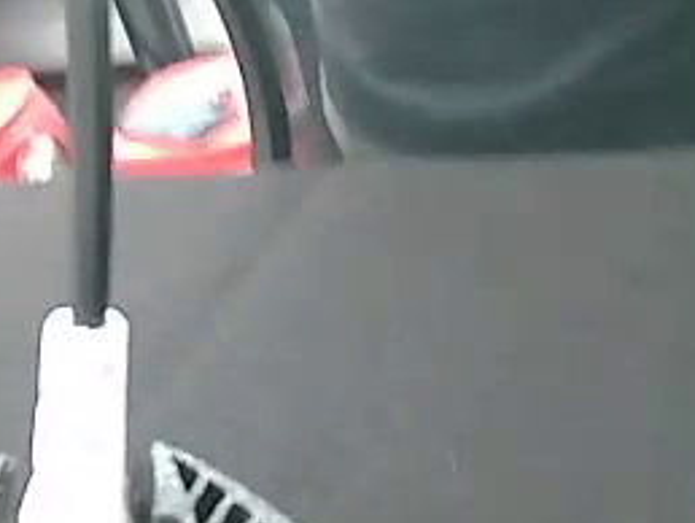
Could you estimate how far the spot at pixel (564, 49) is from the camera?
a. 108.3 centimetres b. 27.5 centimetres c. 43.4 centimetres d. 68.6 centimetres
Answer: d.
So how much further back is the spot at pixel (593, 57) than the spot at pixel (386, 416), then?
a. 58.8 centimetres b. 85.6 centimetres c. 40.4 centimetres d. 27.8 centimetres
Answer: d.
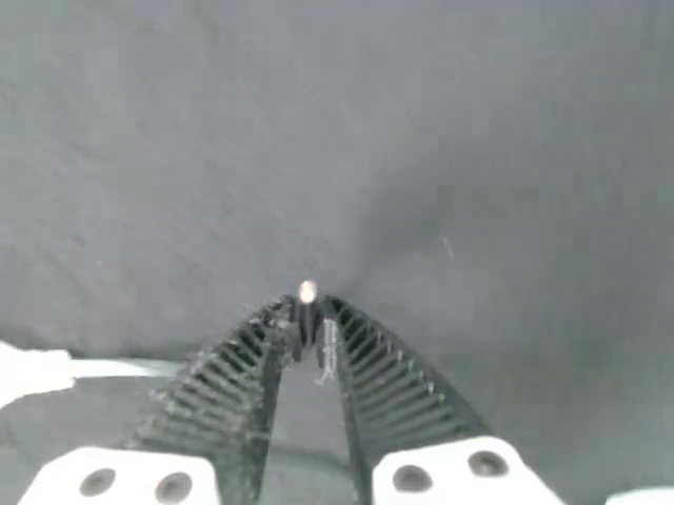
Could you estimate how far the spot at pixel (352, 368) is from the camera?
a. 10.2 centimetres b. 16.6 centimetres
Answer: a.
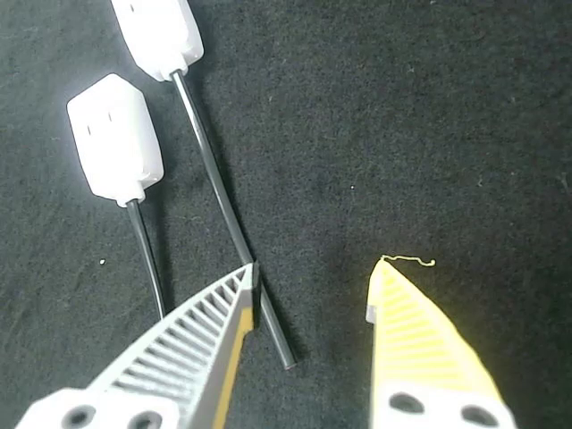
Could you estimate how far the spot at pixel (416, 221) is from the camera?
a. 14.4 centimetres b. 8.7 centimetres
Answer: a.
